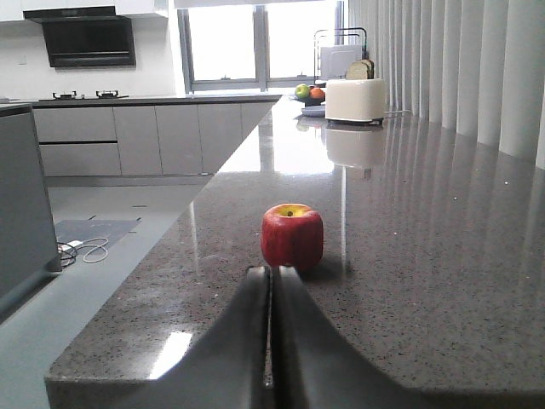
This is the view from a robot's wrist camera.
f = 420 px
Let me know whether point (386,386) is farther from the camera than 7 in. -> No
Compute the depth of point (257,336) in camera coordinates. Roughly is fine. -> 3 in
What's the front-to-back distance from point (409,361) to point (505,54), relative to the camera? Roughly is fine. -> 26 in
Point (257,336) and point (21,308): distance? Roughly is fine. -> 93 in
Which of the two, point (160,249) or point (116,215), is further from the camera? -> Point (116,215)
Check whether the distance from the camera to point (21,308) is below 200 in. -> Yes
